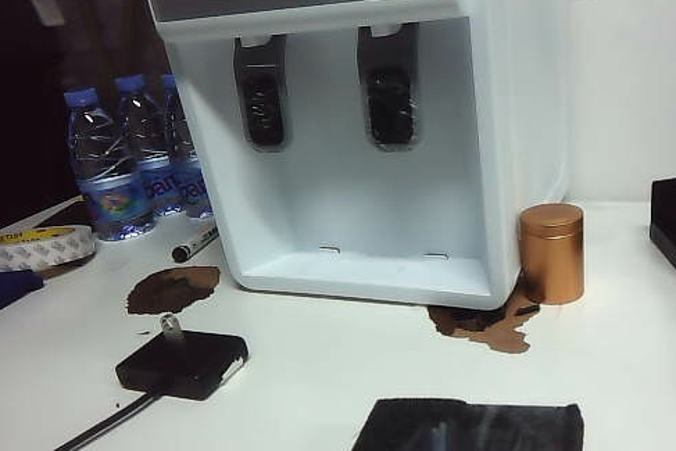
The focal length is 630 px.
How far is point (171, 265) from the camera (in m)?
0.625
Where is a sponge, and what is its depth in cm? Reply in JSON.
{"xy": [524, 443], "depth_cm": 28.7}
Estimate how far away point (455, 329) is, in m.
0.455
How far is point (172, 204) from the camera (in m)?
0.761
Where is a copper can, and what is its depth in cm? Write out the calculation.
Pixel: (550, 254)
Opposite edges: (551, 203), (551, 304)
Apparent size = 304 - 203 = 101 px
Real size ~ 7.6 cm
Depth = focal length * real size / apparent size = 630 * 7.6 / 101 = 47.4 cm
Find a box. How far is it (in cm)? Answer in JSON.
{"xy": [183, 362], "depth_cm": 42.4}
